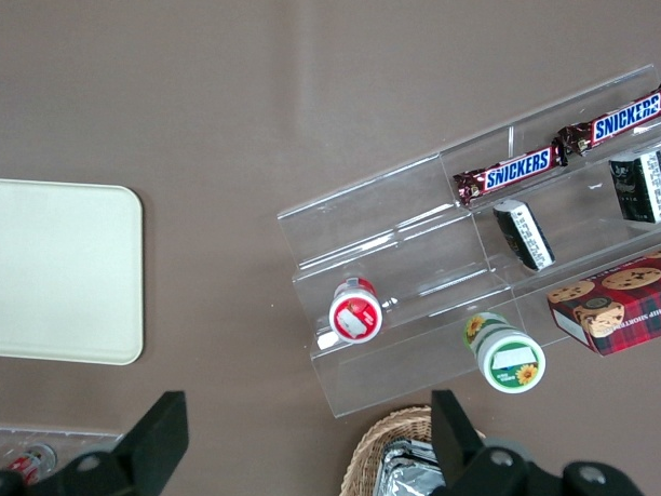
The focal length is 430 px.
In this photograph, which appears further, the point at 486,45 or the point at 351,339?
the point at 486,45

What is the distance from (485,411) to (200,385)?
40.8cm

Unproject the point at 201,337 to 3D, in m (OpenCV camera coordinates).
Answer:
(-0.183, 0.128, 0.615)

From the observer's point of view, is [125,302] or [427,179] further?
[125,302]

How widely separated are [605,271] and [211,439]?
0.561 metres

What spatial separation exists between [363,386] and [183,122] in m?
0.413

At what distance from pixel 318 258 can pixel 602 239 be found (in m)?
0.369

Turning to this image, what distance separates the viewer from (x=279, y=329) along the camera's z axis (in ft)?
1.987

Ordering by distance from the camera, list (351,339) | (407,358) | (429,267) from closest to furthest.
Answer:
(351,339)
(407,358)
(429,267)

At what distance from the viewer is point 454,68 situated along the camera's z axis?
54.1cm

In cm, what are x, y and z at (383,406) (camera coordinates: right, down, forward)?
(7.6, 22.7, 61.0)

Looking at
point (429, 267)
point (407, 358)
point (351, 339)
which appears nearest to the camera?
point (351, 339)

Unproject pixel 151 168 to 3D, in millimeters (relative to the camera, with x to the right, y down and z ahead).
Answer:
(-242, -108, 589)

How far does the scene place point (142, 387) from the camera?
2.083 ft

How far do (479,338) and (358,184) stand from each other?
269 millimetres

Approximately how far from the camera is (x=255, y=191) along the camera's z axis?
1.904 feet

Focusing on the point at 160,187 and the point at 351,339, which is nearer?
the point at 351,339

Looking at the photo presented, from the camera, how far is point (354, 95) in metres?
0.553

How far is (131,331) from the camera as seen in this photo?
62.1 centimetres

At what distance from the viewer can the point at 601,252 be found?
53.3cm

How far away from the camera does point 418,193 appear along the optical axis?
563mm

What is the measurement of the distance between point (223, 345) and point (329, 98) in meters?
0.370

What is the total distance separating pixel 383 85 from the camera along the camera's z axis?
550 mm
